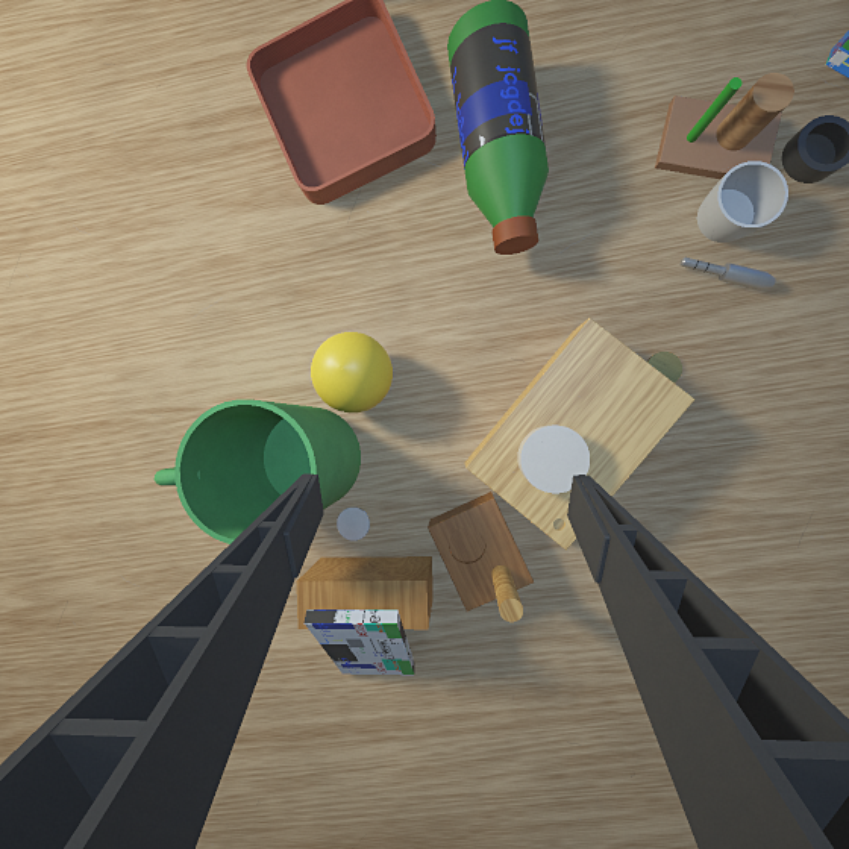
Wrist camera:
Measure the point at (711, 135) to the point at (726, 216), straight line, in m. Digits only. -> 0.071
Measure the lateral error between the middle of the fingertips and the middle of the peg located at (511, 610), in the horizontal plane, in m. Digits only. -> 0.092
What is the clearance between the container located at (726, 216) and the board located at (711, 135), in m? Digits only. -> 0.006
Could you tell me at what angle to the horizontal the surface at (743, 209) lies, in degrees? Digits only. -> 1
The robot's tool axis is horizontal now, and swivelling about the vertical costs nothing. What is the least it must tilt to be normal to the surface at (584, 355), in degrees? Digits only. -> 90
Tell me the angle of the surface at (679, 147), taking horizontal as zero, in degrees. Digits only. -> 1
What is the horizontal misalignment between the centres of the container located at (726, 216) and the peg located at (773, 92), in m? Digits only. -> 0.055
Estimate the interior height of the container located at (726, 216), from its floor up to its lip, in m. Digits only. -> 0.026
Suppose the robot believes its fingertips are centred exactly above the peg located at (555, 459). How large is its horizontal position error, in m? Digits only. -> 0.063
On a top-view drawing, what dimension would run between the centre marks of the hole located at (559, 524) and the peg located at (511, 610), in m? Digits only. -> 0.053
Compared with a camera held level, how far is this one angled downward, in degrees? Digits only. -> 85
